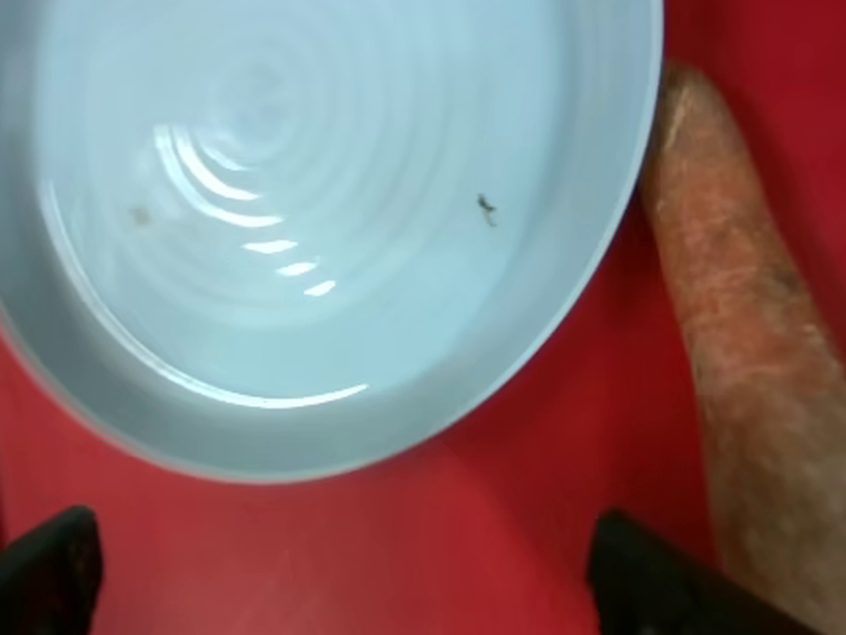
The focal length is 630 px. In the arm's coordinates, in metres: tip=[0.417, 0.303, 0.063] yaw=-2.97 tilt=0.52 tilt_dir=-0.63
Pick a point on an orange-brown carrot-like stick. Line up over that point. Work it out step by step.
Orange-brown carrot-like stick: pixel (779, 407)
Where the gripper would land: (439, 438)
Gap right in the image ≈ 0.063 m
Gap up in the image ≈ 0.018 m
Image right, in the arm's axes = (cos(yaw), sin(yaw)) = (cos(-2.97), sin(-2.97)) = (-0.985, -0.171)
Image up, in the arm's axes = (-sin(yaw), cos(yaw)) = (0.171, -0.985)
Move = gap right × image right + gap up × image up = 0.063 × (-0.985, -0.171) + 0.018 × (0.171, -0.985) = (-0.059, -0.029) m
Target = tip + move = (0.417, 0.303) + (-0.059, -0.029) = (0.358, 0.274) m
Length of the move = √((-0.059)² + (-0.029)²) = 0.066 m
Lined up already (within 0.02 m)? 0.066 ≥ 0.02, so no
